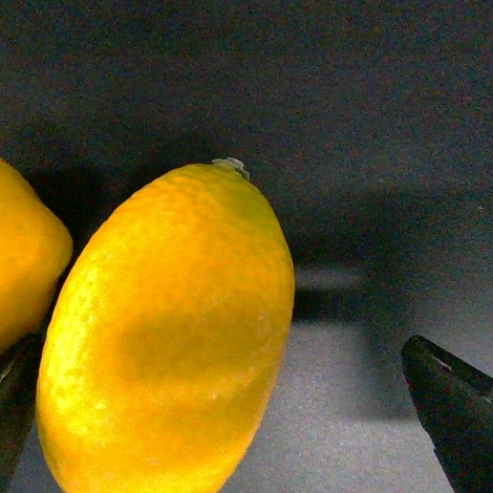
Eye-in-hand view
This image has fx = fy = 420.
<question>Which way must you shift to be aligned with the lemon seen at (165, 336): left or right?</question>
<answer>left</answer>
